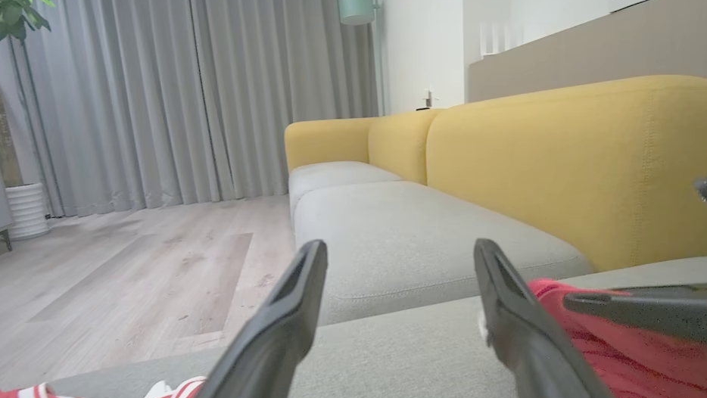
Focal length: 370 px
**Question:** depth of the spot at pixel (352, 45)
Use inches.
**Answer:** 146.6

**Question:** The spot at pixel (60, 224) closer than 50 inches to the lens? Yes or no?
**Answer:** no

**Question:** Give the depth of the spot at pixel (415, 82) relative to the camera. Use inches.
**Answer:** 103.5

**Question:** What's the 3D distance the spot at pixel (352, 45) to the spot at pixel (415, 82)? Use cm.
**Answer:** 136.2

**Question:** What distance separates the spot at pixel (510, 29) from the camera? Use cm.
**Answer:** 184.3

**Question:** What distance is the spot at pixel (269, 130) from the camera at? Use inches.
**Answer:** 145.7

